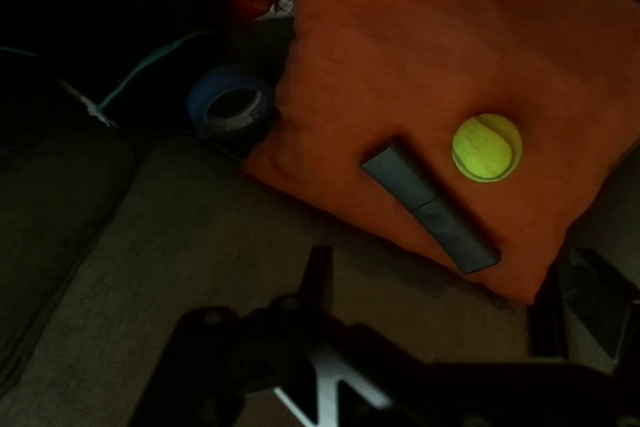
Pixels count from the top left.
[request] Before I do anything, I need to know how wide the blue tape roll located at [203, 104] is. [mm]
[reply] Best guess: 105 mm.
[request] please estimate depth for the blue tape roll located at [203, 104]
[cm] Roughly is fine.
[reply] It's 51 cm away.
